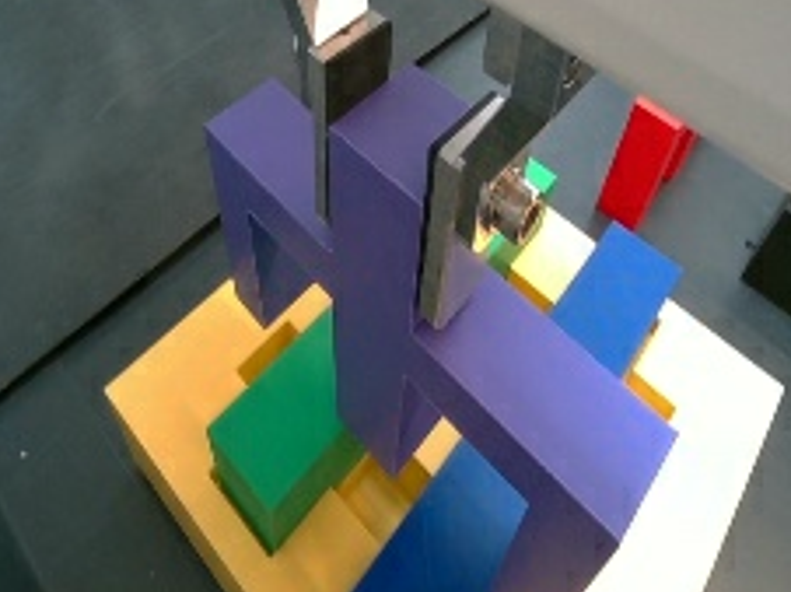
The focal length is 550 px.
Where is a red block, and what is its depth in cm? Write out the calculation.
Position in the image: (656, 145)
Endpoints: (617, 154), (667, 179)
Size in the image = √((667 - 617)² + (179 - 154)²) = 56 px
Actual size ≈ 3.5 cm
Distance from the camera = focal length × actual size / size in the image = 550 × 3.5 / 56 = 34.4 cm
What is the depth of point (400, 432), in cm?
18.1
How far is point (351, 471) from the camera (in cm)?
24.6
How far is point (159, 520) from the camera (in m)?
0.275
